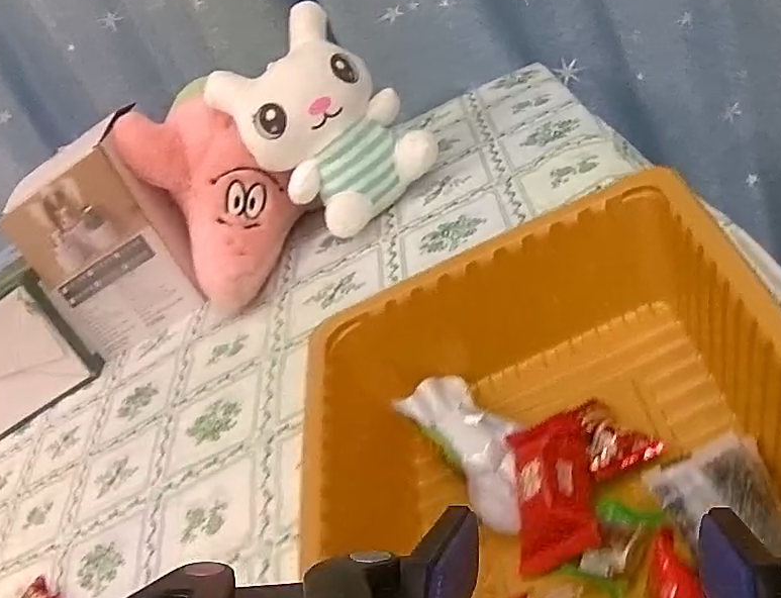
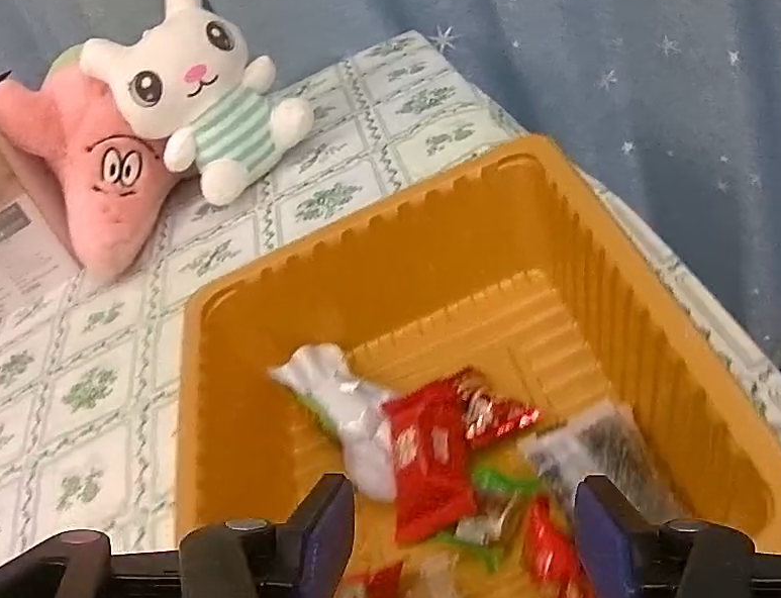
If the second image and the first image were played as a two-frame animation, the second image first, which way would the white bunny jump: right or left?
Right

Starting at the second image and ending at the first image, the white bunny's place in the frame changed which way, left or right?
Right

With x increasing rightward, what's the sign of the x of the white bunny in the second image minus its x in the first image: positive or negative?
Negative

